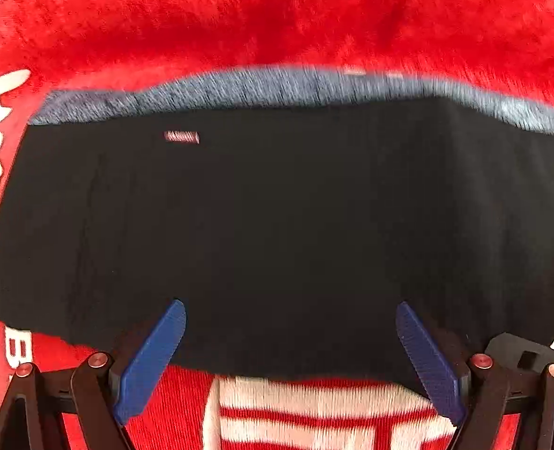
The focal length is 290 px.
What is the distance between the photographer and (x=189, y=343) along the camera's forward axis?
14.6 cm

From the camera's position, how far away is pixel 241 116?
18.8 cm

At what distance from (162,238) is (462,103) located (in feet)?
0.807

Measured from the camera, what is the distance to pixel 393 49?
0.196m

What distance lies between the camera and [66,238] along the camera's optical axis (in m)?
0.158

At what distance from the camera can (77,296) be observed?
14.8 cm

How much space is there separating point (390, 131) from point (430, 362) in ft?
0.501

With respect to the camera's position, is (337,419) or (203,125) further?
(203,125)

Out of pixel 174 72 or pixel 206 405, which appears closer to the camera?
pixel 206 405

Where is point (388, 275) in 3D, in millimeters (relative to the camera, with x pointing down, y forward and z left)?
(29, 156, -63)

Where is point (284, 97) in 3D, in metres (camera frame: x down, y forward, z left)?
(-0.089, 0.191, -0.005)

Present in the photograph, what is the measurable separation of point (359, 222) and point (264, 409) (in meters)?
0.122

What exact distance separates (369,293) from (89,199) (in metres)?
0.186

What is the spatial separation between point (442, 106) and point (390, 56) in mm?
62

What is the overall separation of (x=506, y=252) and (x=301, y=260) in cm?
13.9

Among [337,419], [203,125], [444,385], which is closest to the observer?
[444,385]

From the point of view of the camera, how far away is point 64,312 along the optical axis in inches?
5.65

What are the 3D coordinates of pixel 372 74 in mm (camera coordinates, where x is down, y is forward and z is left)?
(-119, 199, -74)

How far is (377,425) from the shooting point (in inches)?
5.37

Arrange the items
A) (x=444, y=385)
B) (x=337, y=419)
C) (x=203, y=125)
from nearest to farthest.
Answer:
1. (x=444, y=385)
2. (x=337, y=419)
3. (x=203, y=125)

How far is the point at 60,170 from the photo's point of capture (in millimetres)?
172

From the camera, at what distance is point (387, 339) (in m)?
0.146

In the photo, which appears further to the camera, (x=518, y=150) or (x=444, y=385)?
(x=518, y=150)
